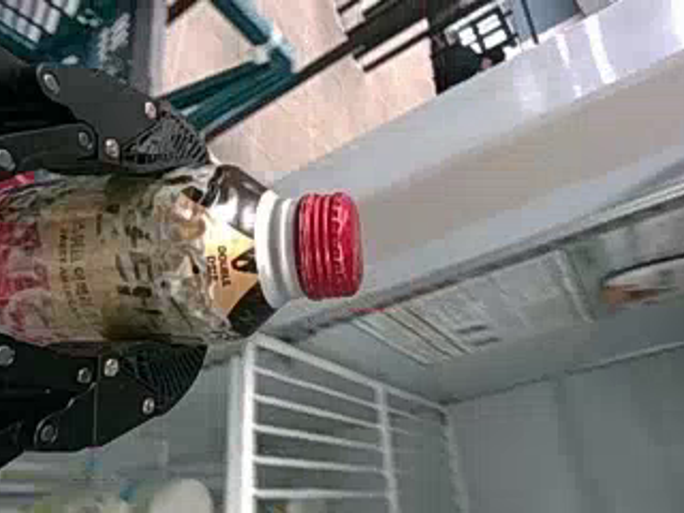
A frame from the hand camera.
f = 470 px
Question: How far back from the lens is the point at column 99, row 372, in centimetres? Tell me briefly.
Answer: Depth: 12.5 cm.

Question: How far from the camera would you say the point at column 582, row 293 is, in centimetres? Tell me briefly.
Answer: Around 30.7 cm.

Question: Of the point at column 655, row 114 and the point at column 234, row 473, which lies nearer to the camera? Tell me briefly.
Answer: Closer: the point at column 655, row 114

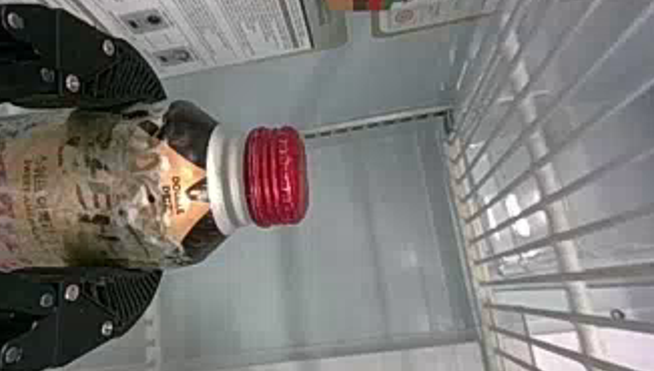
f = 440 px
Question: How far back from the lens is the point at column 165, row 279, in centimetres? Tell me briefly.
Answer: Depth: 40.2 cm.

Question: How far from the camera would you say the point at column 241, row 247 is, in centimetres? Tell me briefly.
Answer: Around 40.3 cm.

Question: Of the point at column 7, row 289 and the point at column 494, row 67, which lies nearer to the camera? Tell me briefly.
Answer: Closer: the point at column 7, row 289

